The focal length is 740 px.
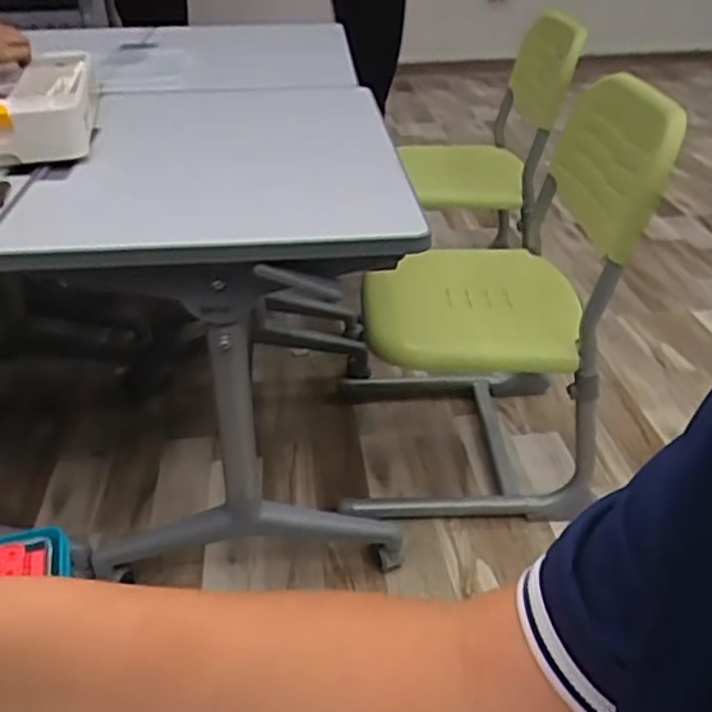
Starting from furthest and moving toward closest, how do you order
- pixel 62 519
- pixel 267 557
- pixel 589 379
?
pixel 62 519, pixel 267 557, pixel 589 379

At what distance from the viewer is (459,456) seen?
4.515 feet

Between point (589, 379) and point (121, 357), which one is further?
point (121, 357)

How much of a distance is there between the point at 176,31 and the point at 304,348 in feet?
2.117

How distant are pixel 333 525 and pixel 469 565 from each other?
244 mm

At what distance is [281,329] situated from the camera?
1475mm

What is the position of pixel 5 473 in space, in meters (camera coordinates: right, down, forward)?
(-0.769, 0.257, 1.632)

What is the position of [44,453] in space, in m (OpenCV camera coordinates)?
(-0.700, 0.220, 1.668)

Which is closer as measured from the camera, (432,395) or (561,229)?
(432,395)

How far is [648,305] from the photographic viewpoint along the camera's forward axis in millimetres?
1607

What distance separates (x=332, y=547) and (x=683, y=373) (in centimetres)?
77.6

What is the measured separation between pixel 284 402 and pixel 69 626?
1223 mm

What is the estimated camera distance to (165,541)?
1077mm

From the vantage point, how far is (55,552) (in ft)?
1.322

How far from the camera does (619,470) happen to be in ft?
4.142

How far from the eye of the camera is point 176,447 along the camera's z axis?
139.3 cm

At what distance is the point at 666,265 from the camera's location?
5.469 feet

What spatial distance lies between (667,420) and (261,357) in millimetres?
781

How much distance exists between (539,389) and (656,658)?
1.247m

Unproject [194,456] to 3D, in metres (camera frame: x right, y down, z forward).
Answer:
(-0.305, 0.190, 1.402)

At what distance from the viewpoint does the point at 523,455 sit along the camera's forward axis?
1359 mm

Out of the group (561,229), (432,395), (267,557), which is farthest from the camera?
(561,229)

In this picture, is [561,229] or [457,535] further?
[561,229]
